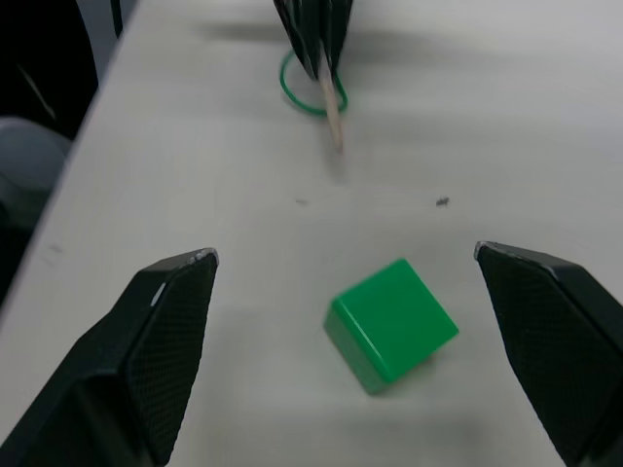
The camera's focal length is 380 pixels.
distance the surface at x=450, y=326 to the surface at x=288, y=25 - 0.120 metres
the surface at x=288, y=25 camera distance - 0.142 metres
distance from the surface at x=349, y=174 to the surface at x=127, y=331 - 0.128 metres
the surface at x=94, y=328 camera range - 0.065 metres
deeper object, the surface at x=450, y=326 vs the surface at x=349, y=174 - The surface at x=349, y=174
